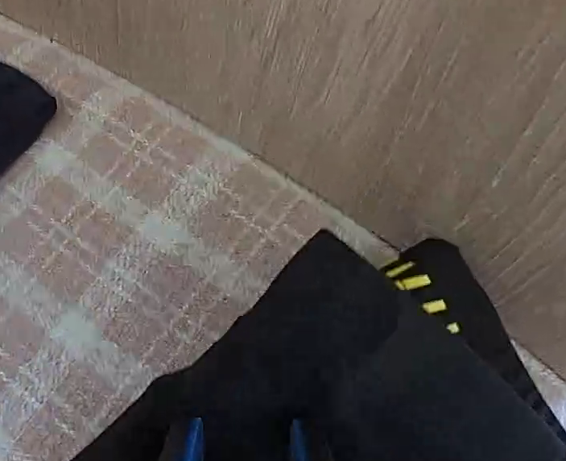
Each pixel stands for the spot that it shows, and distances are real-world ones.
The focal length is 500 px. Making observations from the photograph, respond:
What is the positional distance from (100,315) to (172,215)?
0.039m

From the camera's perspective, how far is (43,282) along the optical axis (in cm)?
13.7

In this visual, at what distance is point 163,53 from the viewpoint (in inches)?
6.41

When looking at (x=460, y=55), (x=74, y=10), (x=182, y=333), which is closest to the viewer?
(x=460, y=55)

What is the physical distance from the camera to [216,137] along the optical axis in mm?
173

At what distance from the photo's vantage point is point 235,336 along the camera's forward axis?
12.7cm

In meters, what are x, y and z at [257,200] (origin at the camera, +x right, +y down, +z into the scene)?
(-0.008, -0.010, 0.163)

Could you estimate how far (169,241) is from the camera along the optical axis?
0.493 feet

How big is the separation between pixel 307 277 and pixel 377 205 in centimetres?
3.9

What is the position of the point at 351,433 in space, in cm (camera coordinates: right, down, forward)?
(1.8, 5.1, 11.9)

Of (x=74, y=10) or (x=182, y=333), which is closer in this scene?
(x=182, y=333)

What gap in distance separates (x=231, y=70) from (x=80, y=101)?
0.062m

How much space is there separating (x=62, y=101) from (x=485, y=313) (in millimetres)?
164

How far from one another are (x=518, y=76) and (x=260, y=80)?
78 millimetres

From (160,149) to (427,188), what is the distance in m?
0.089

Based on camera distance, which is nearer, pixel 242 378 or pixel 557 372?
pixel 242 378

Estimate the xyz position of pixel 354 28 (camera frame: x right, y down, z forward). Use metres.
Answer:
(0.019, -0.052, 0.120)

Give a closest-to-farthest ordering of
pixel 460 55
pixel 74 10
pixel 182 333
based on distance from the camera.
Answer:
pixel 460 55
pixel 182 333
pixel 74 10

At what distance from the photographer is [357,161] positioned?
0.151 m

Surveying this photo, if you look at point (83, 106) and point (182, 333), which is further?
point (83, 106)

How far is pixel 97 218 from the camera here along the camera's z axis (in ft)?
0.493

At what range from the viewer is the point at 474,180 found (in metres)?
0.131

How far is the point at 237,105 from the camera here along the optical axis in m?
0.162
